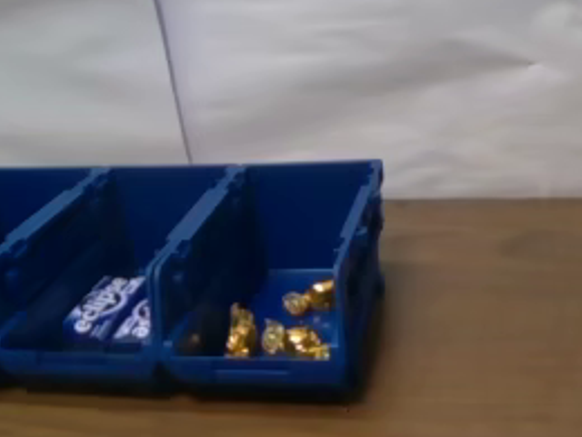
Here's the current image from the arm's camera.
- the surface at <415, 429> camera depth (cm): 35.6
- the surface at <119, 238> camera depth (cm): 51.8
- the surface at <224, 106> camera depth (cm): 60.8
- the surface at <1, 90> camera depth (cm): 66.4
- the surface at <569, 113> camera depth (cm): 53.3
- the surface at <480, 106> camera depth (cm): 54.9
